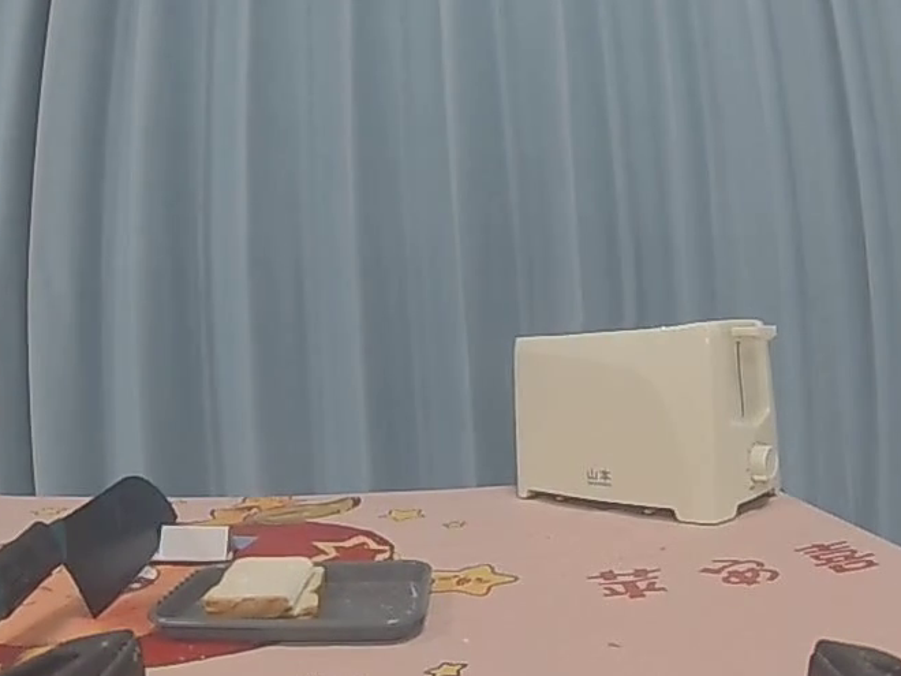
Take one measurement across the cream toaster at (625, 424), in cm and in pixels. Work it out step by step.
Physical size: about 23.6 cm
Opposite edges: (516, 429), (774, 419)
Size in the image = sqrt((774 - 516)^2 + (429 - 419)^2) = 258 px
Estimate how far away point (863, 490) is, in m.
1.239
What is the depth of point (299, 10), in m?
1.265
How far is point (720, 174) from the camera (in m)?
1.254
